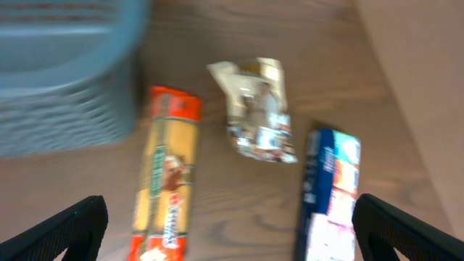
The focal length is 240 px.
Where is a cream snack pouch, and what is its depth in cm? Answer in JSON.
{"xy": [249, 78], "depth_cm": 43.8}
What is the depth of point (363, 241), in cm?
8.9
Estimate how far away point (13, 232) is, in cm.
33.7
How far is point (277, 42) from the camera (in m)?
0.540
